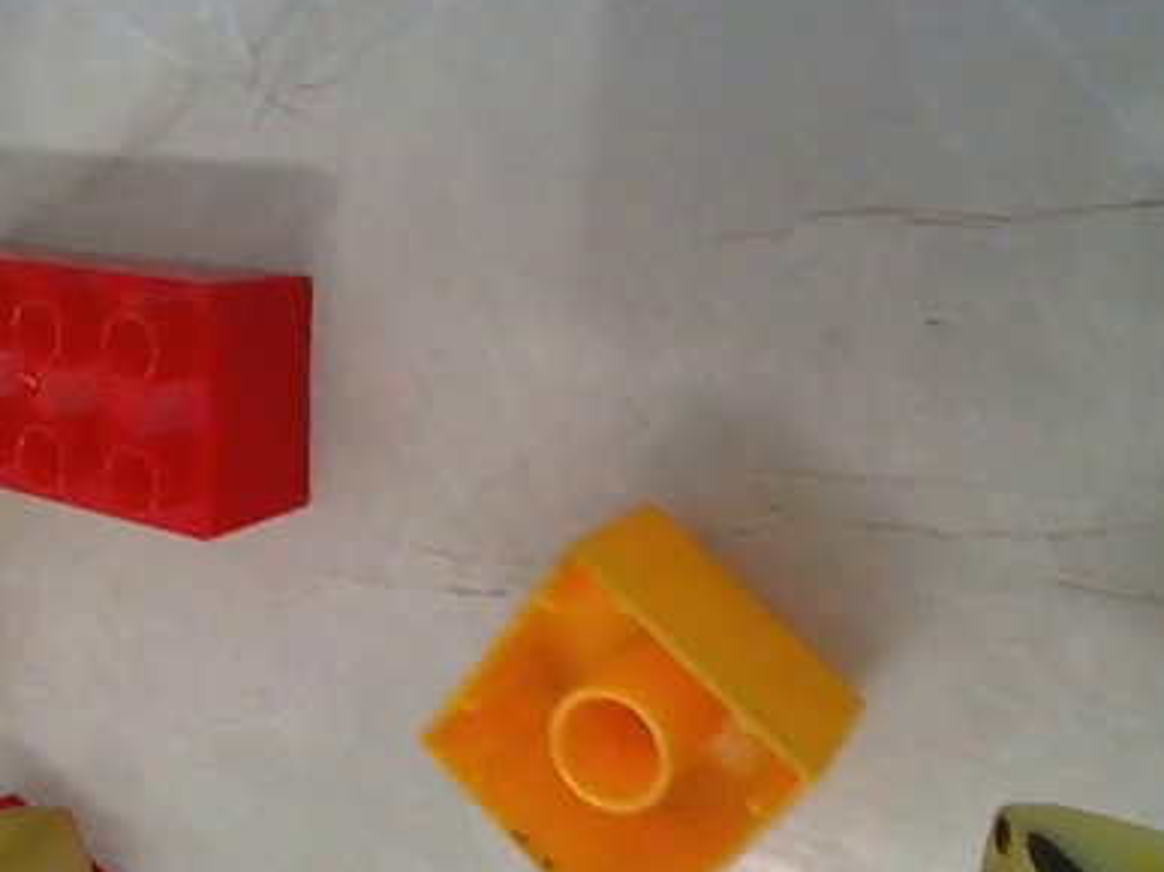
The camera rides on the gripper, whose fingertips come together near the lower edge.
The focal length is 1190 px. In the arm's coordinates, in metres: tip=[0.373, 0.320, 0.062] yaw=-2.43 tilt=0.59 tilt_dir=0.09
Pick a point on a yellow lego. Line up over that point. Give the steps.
Yellow lego: at (645, 720)
Going straight down, the gripper lands at: (663, 749)
Error right in the image ≈ -0.001 m
Error up in the image ≈ 0.003 m
Image right, in the arm's axes = (cos(yaw), sin(yaw)) = (cos(-2.43), sin(-2.43)) = (-0.757, -0.653)
Image up, in the arm's axes = (-sin(yaw), cos(yaw)) = (0.653, -0.757)
Move = error right * image right + error up * image up = -0.001 * (-0.757, -0.653) + 0.003 * (0.653, -0.757) = (0.003, -0.002) m
Target = tip + move = (0.373, 0.320) + (0.003, -0.002) = (0.376, 0.318) m
Distance to move = sqrt(0.003^2 + (-0.002)^2) = 0.004 m
Lined up before moving (within 0.02 m)? 0.004 < 0.02, so yes
